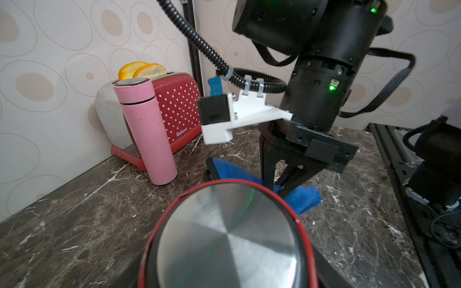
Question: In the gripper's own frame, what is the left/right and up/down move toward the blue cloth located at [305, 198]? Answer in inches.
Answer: Shift 3.8 in right and 2.5 in down.

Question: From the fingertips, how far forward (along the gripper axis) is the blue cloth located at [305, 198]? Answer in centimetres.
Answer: Close to 9.0 cm.

